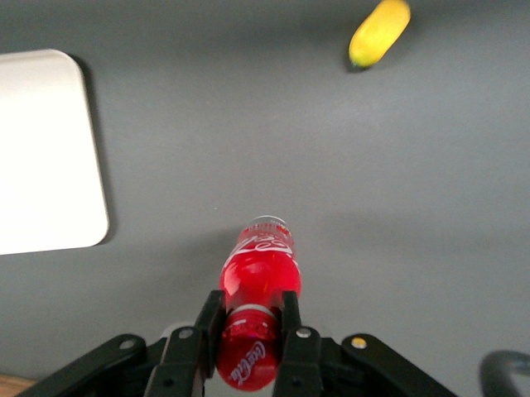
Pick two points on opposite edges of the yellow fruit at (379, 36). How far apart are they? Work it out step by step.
Real span ≈ 4.6 cm
Edges: (362, 22), (391, 47)
Span in the image = √((391 − 362)² + (47 − 22)²) = 38 px
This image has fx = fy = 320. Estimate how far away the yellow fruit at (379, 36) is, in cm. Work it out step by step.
Distance = focal length × real span ÷ span in the image = 320 × 4.6 ÷ 38 = 38.7 cm
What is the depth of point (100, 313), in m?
0.471
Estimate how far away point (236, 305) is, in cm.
14.5
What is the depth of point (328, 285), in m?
0.461
